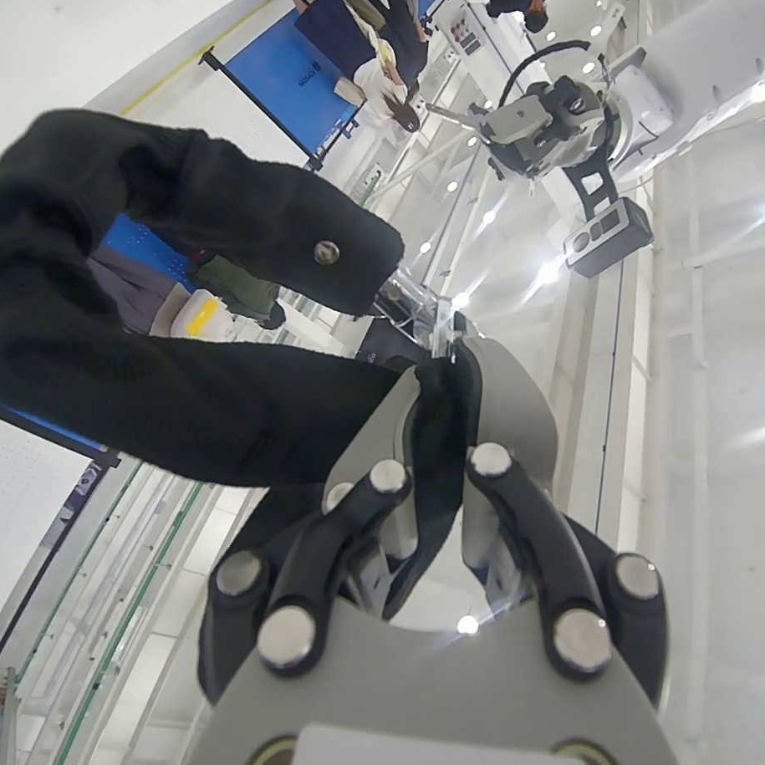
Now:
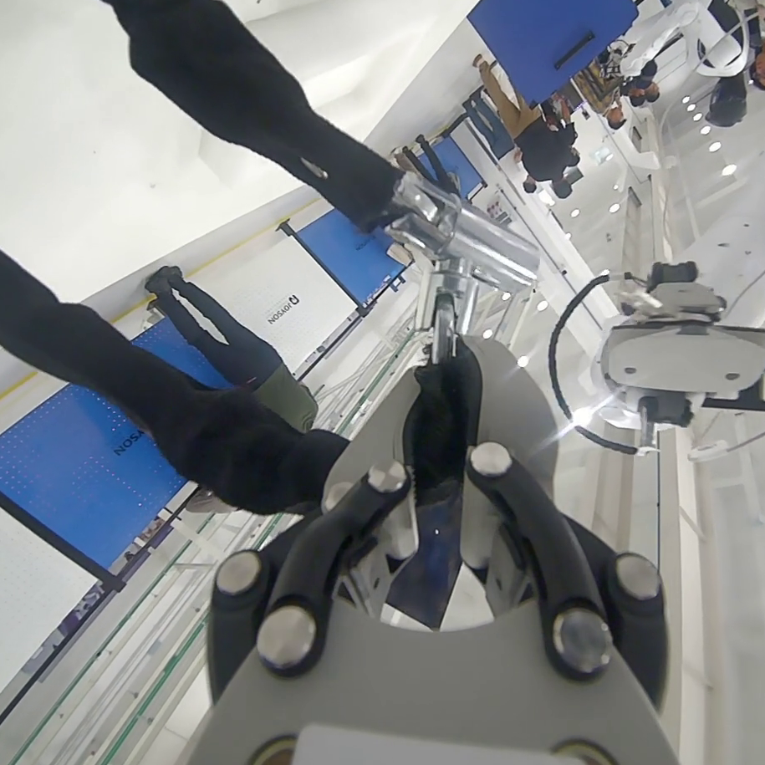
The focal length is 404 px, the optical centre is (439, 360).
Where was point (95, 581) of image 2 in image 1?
[89, 461]
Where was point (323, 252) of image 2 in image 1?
[259, 89]
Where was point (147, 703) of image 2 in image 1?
[163, 552]
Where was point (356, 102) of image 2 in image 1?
out of view
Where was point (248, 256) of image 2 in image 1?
[175, 98]
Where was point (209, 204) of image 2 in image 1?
[130, 30]
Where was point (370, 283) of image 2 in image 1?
[320, 129]
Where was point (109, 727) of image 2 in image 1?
[133, 577]
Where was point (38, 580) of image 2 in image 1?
[32, 468]
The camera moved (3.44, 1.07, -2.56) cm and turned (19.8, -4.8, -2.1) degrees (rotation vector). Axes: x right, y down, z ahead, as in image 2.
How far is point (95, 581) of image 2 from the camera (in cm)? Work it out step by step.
Match in image 1: (89, 461)
Lens distortion: too large to triangulate
Depth by eye ≈ 210.6 cm
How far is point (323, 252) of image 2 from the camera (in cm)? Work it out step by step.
Match in image 1: (259, 89)
Lens distortion: too large to triangulate
Depth by eye ≈ 392.4 cm
